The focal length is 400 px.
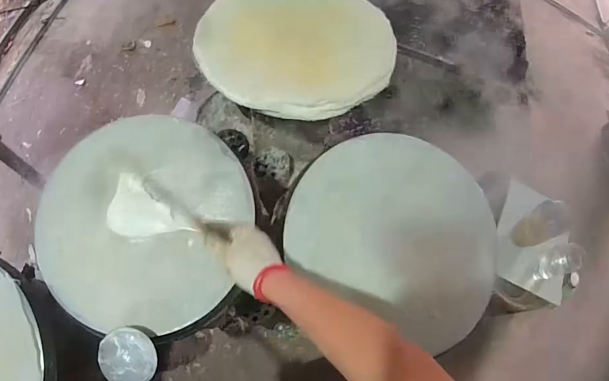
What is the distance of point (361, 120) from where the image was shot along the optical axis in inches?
69.40

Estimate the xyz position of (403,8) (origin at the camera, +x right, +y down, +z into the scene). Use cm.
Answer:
(52.4, -91.0, 185.1)

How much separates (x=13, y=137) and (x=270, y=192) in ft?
4.793

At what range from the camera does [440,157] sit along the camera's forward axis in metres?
0.727

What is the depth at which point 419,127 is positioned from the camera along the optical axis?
1.766m

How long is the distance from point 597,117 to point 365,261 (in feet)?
7.260

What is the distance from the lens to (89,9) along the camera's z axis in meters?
1.912

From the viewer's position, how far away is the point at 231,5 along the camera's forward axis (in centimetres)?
78.8

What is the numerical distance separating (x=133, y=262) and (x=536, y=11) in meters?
2.844

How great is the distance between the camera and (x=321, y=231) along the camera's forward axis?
25.92 inches

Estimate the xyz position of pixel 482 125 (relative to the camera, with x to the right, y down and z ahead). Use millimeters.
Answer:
(834, -307, 1736)

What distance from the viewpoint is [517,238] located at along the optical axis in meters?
1.053

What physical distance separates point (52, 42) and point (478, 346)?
2.505m

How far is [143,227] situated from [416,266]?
451 millimetres

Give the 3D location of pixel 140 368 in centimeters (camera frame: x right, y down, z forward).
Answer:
(-24.4, 27.3, 53.6)

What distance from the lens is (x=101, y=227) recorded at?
0.604 m

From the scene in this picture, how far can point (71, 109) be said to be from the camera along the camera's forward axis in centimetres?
166.2
